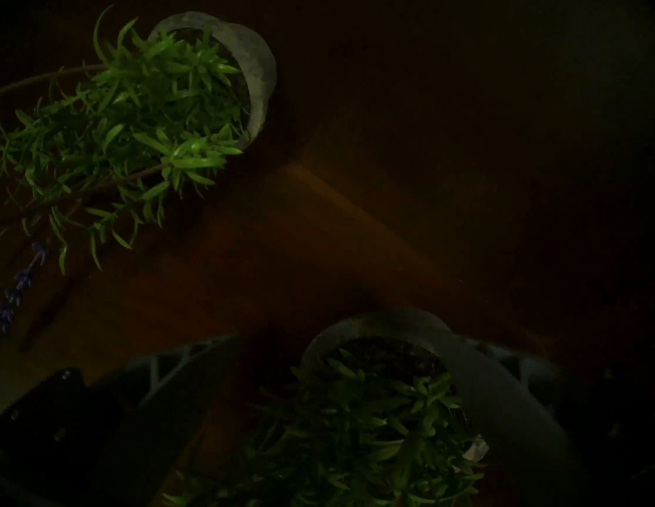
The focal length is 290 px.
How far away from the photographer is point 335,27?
0.18m

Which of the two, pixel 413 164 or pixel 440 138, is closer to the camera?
pixel 440 138

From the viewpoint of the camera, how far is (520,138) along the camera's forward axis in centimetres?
18.7

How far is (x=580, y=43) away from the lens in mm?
128

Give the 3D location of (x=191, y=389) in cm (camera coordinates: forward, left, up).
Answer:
(7.8, 4.0, -3.9)

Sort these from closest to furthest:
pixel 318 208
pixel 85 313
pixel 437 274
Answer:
pixel 85 313
pixel 318 208
pixel 437 274

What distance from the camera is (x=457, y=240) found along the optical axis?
267 mm

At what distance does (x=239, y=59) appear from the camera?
16.0 centimetres

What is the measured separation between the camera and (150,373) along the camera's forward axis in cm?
7.1

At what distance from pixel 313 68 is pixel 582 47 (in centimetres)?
18.3

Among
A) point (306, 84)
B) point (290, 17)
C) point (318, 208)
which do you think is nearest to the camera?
point (290, 17)

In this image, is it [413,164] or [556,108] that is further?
[413,164]

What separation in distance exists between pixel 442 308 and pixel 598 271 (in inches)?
6.25

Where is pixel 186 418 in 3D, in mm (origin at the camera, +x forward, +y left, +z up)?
(75, 40, -47)

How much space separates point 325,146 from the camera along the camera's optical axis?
248 mm

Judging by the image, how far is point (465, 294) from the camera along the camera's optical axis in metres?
0.29

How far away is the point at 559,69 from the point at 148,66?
0.756 feet

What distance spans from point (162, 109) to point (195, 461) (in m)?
0.17

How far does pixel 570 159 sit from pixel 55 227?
309 mm

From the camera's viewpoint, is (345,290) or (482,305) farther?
(482,305)

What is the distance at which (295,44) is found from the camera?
0.647 feet

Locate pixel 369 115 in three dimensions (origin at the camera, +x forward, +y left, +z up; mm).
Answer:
(217, -32, 108)

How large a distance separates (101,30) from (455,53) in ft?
1.08
